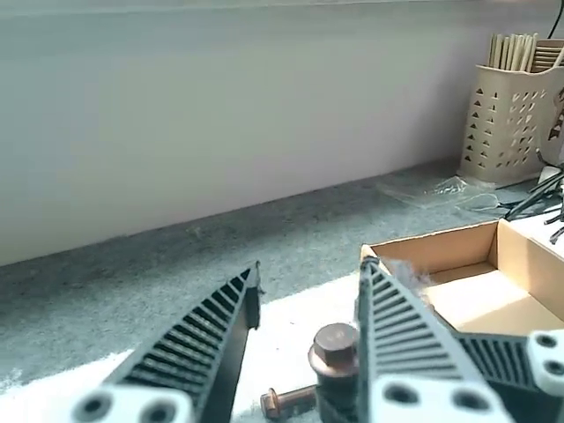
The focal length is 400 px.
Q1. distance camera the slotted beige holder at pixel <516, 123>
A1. ~52.5 cm

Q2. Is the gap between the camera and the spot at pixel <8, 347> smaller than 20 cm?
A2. no

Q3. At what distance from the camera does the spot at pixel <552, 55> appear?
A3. ~52.3 cm

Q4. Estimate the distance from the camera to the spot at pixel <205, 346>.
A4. ~9.5 cm

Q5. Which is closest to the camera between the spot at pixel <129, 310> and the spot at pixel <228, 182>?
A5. the spot at pixel <129, 310>

